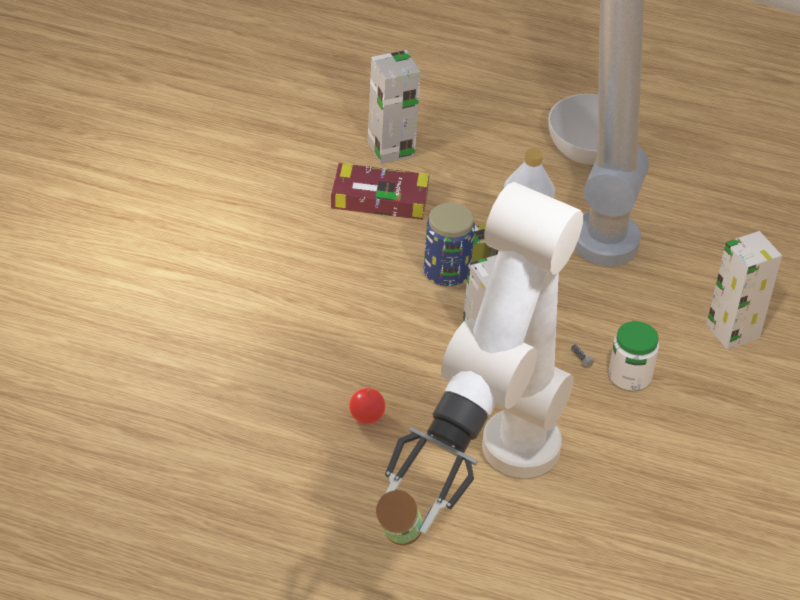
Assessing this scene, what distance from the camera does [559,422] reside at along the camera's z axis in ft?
10.156

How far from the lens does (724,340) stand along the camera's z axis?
127.34 inches

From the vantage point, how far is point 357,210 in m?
3.442

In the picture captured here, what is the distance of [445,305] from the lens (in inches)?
129.14

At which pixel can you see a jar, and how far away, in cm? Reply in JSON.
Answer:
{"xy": [634, 355], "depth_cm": 309.4}

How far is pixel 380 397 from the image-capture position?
3049 millimetres

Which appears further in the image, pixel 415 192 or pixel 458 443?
pixel 415 192

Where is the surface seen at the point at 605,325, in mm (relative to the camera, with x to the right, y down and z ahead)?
(365, 45, 3264)

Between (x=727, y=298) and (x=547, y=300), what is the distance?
597mm

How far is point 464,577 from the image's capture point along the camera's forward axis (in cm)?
285.7

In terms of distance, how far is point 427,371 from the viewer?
316.4 centimetres

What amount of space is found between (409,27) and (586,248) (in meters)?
0.766

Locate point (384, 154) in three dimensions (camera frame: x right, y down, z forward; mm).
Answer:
(-30, -280, 3530)

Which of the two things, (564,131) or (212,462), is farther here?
(564,131)

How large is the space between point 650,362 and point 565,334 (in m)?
0.193

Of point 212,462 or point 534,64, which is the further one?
point 534,64

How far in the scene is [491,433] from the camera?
3.024 meters

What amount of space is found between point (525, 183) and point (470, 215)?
164 millimetres
